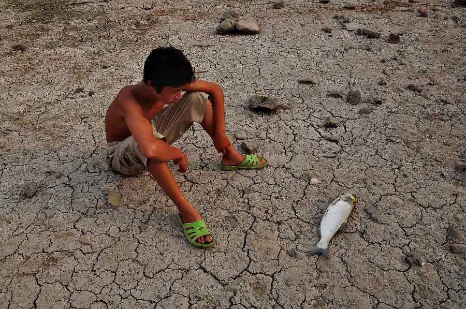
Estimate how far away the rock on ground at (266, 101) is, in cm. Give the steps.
Edges: (247, 101), (281, 103)
Actual size ≈ 33.2 cm
Size in pixels = √((281 - 247)² + (103 - 101)²) = 34 px
Focal length ≈ 360 px
Distance = focal length × actual size / size in pixels = 360 × 33.2 / 34 = 351.5 cm
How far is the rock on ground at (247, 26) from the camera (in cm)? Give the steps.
Edges: (235, 26), (259, 26)
Actual size ≈ 31.1 cm
Size in pixels = 259 - 235 = 24 px
Distance = focal length × actual size / size in pixels = 360 × 31.1 / 24 = 466.5 cm
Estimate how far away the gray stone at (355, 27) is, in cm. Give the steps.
Edges: (344, 26), (365, 27)
Actual size ≈ 27.6 cm
Size in pixels = √((365 - 344)² + (27 - 26)²) = 21 px
Distance = focal length × actual size / size in pixels = 360 × 27.6 / 21 = 473.1 cm
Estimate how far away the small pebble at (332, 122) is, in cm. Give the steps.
Edges: (322, 122), (340, 122)
Actual size ≈ 16.2 cm
Size in pixels = 340 - 322 = 18 px
Distance = focal length × actual size / size in pixels = 360 × 16.2 / 18 = 324.0 cm
